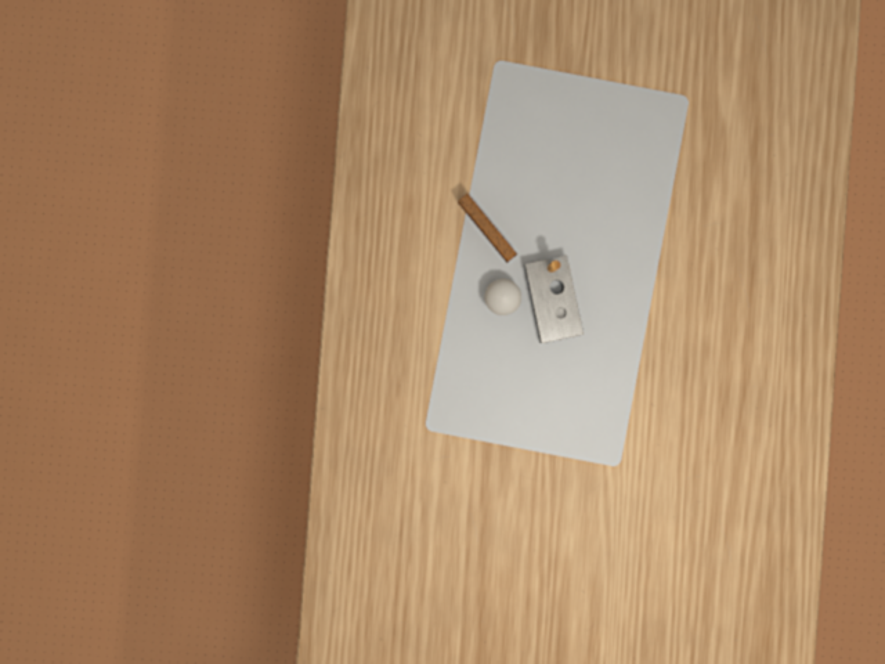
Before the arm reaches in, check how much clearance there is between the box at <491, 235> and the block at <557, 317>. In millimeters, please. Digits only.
13
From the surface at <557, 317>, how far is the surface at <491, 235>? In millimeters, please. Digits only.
114
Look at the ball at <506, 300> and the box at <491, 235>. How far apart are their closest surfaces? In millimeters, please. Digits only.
19
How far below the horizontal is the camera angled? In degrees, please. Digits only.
89
